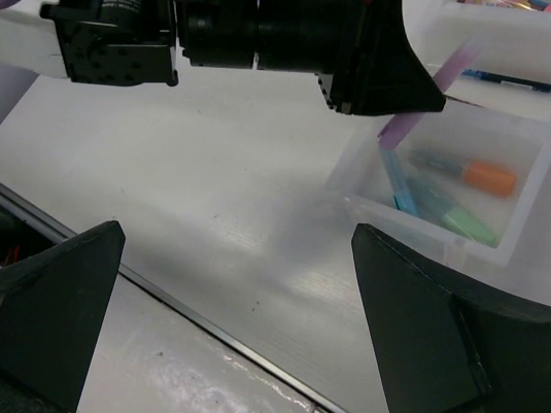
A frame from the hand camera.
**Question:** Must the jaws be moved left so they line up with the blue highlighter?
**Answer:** No.

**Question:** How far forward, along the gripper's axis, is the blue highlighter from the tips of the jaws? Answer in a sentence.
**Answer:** The forward offset of the blue highlighter from the gripper's fingertips along the gripper's axis is 6.3 inches.

